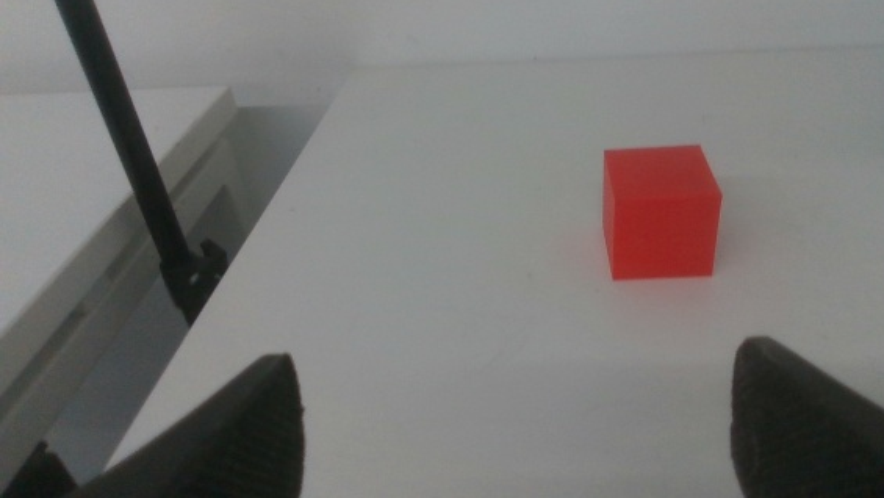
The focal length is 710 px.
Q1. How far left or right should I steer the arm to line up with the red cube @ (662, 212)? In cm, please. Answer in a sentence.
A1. The arm's lateral step to align the jaws with the red cube @ (662, 212) is 7.4 centimeters right.

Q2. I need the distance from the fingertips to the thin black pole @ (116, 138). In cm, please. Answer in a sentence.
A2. The separation between the fingertips and the thin black pole @ (116, 138) measures 40.2 centimeters.

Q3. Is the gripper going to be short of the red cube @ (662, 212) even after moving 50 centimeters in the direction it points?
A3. nope

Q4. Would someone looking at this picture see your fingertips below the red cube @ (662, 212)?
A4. Yep.

